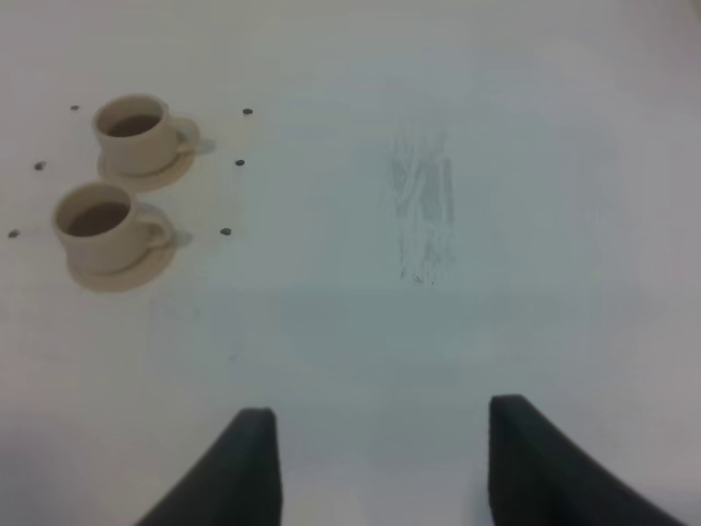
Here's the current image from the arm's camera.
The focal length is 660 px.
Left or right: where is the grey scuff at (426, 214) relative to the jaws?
right
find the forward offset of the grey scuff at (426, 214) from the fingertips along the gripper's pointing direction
~14.3 in
